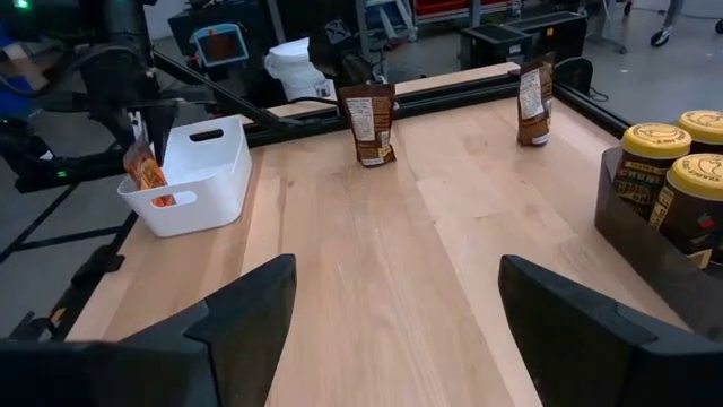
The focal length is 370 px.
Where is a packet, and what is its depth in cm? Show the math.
Location: (367, 100)
Endpoints: (366, 84), (371, 166)
Apparent size = sqrt((371 - 366)**2 + (166 - 84)**2) = 82 px
Real size ~ 11.8 cm
Distance = focal length * real size / apparent size = 370 * 11.8 / 82 = 53.2 cm
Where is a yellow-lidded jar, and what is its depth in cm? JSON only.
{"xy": [656, 143], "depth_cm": 31.1}
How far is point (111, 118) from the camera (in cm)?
42.0
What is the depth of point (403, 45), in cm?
381.8
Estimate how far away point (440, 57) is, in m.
3.335
